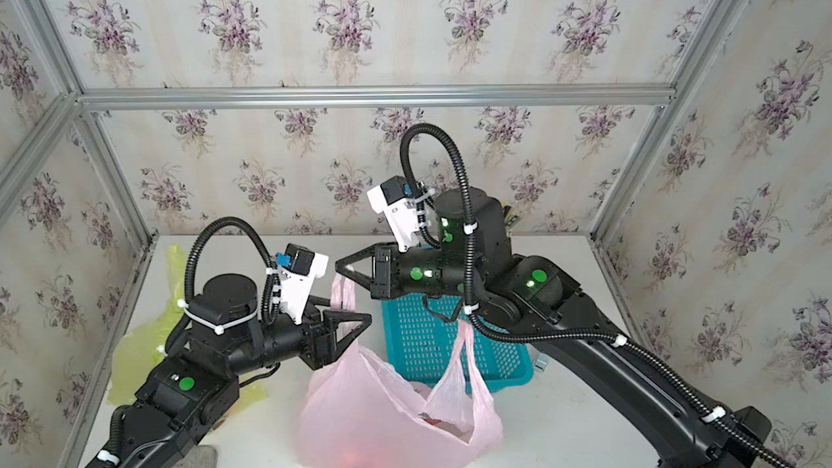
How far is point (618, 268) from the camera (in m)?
1.213
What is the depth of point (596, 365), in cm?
46.0
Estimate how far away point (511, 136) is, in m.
1.071
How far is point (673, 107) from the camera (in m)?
0.968
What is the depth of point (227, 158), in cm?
109.7
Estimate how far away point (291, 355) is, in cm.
58.7
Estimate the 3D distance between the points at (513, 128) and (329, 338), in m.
0.725
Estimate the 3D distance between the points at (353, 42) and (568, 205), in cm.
66.8
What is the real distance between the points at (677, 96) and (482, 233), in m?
0.762
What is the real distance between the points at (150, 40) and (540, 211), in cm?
95.0
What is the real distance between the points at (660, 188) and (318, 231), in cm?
79.3
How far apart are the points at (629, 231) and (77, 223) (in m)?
1.254
